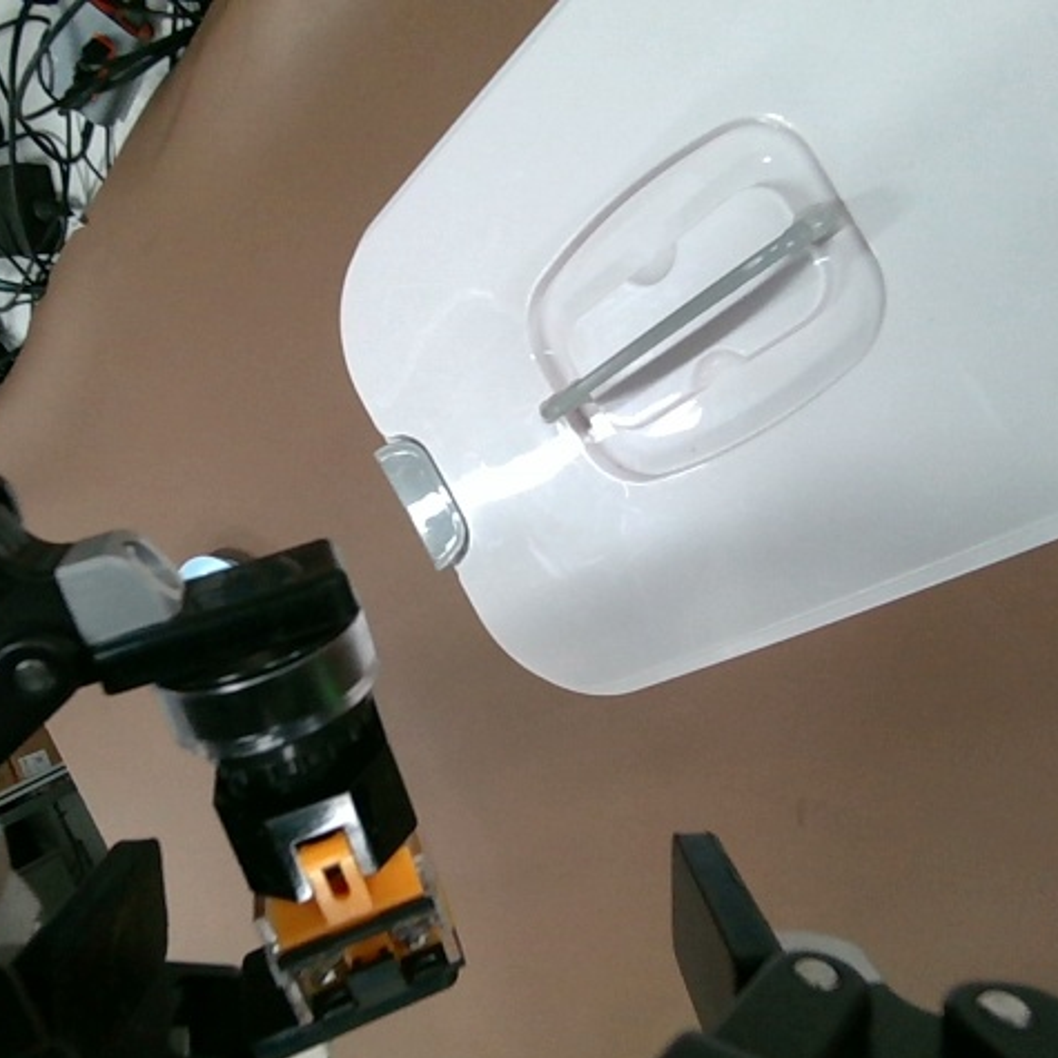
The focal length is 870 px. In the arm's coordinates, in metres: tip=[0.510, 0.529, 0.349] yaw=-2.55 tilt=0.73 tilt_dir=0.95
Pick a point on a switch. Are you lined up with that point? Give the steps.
Switch: pixel (341, 874)
Where the gripper would land, going straight down: (418, 851)
Gap right in the picture ~ 0.012 m, ignoring height (the point only appears left of the landing spot because of the viewpoint)
Gap up in the picture ~ 0.021 m, ignoring height (the point only appears below the landing spot because of the viewpoint)
Picture right, in the arm's axes = (cos(yaw), sin(yaw)) = (cos(-2.55), sin(-2.55)) = (-0.830, -0.558)
Picture up, in the arm's axes = (-sin(yaw), cos(yaw)) = (0.558, -0.830)
Move = gap right * picture right + gap up * picture up = 0.012 * (-0.830, -0.558) + 0.021 * (0.558, -0.830) = (0.002, -0.024) m
New position = tip + move = (0.510, 0.529) + (0.002, -0.024) = (0.512, 0.505) m
Distance to move = sqrt(0.002**2 + (-0.024)**2) = 0.024 m
Lined up (within 0.02 m)? 0.024 >= 0.02, so no
